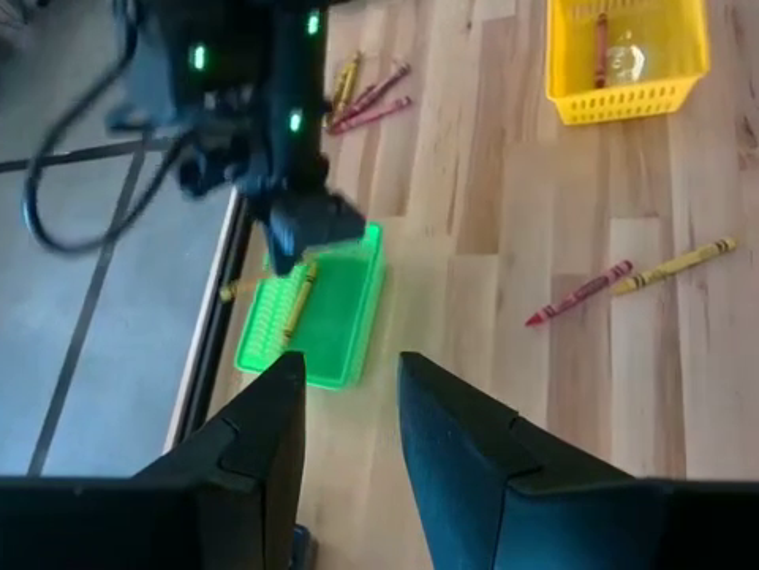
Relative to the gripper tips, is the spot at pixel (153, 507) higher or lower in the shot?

In the shot, the spot at pixel (153, 507) appears lower than the gripper tips.

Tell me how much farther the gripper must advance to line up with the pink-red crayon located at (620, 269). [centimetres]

About 29.0 centimetres along the axis.

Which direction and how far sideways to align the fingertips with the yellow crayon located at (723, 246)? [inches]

For the yellow crayon located at (723, 246): 11.8 inches right.

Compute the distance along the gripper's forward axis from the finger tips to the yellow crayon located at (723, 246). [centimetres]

The yellow crayon located at (723, 246): 27.3 centimetres.

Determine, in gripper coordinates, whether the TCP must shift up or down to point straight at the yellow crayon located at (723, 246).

For pointing at the yellow crayon located at (723, 246), the required vertical shift in the gripper's frame is down.

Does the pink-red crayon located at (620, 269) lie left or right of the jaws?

right

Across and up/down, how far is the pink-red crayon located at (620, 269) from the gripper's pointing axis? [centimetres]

The sideways and vertical offset from the gripper's axis to the pink-red crayon located at (620, 269) is 23.6 centimetres right and 6.8 centimetres down.

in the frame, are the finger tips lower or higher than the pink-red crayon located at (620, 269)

The finger tips are lower in the frame.

